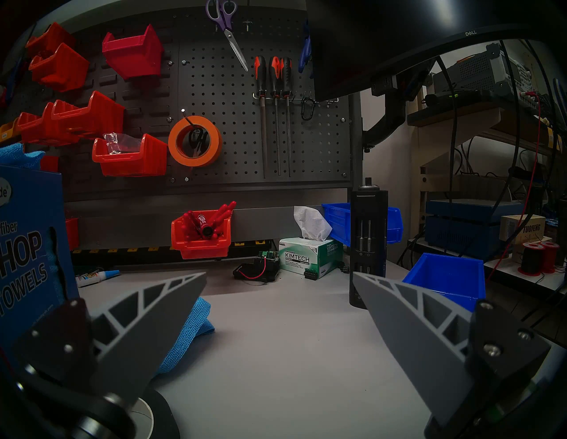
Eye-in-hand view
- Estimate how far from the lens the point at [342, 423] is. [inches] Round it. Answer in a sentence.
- The distance between the lens and the point at [342, 423] is 6 in.
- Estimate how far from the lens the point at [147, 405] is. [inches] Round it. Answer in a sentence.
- The distance between the lens and the point at [147, 405] is 6 in.
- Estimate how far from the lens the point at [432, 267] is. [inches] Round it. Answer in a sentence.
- The distance between the lens and the point at [432, 267] is 14 in.
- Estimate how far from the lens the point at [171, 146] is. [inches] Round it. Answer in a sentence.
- The distance between the lens and the point at [171, 146] is 18 in.
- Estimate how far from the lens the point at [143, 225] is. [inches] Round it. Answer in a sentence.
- The distance between the lens and the point at [143, 225] is 20 in.
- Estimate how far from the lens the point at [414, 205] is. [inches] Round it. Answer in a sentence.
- The distance between the lens and the point at [414, 205] is 30 in.
